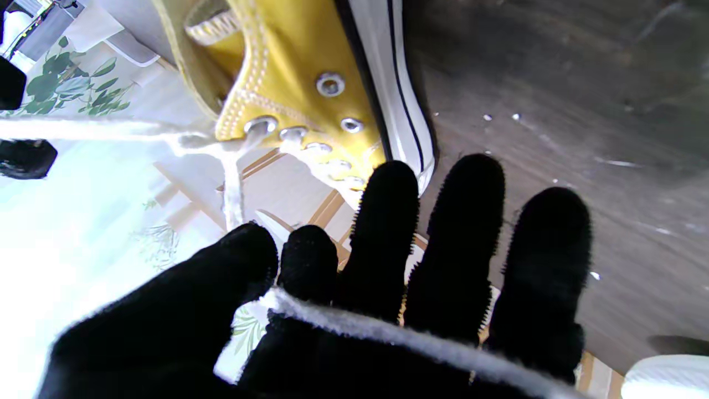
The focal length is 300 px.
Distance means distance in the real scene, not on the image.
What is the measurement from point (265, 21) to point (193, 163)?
47.7 centimetres

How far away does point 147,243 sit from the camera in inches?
17.73

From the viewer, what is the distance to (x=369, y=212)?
0.266ft

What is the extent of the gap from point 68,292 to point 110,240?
0.313ft

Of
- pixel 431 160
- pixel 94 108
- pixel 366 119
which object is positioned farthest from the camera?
pixel 94 108

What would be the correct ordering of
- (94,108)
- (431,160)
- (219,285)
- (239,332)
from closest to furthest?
1. (219,285)
2. (431,160)
3. (239,332)
4. (94,108)

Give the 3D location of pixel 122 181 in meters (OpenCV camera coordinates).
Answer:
(-0.368, -0.056, 0.500)

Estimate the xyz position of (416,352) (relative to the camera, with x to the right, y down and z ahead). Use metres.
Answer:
(0.016, 0.031, 0.068)

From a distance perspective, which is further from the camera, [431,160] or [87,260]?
[87,260]

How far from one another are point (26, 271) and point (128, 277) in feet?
0.648

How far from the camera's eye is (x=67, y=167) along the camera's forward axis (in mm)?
538

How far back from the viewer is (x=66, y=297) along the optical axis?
447 millimetres

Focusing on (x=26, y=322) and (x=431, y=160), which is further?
(x=26, y=322)

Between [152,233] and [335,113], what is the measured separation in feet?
1.499

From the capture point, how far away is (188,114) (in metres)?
0.545

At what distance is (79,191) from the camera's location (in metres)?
0.508

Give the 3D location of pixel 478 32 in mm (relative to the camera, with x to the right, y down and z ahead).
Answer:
(40, -54, 88)

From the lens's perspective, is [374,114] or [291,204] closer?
[374,114]

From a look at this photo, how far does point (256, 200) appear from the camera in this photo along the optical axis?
444 millimetres

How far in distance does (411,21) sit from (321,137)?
50 millimetres

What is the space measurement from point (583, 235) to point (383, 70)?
0.243 feet

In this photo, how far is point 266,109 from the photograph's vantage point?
0.093m

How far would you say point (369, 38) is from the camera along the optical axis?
87 mm
